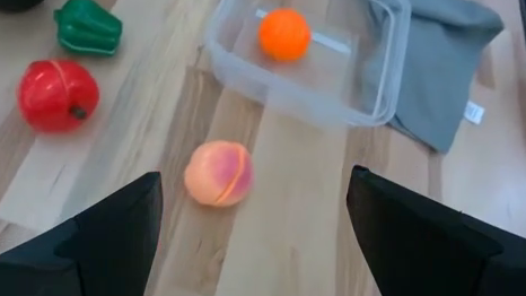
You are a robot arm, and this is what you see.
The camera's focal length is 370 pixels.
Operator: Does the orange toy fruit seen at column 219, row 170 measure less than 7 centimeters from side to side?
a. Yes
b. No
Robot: a
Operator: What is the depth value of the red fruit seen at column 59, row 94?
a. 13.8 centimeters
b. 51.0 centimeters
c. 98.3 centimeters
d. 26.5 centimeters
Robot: d
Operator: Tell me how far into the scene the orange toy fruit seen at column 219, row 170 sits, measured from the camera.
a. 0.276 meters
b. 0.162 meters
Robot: a
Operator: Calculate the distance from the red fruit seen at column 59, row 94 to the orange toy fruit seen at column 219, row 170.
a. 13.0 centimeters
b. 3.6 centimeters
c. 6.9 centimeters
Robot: a
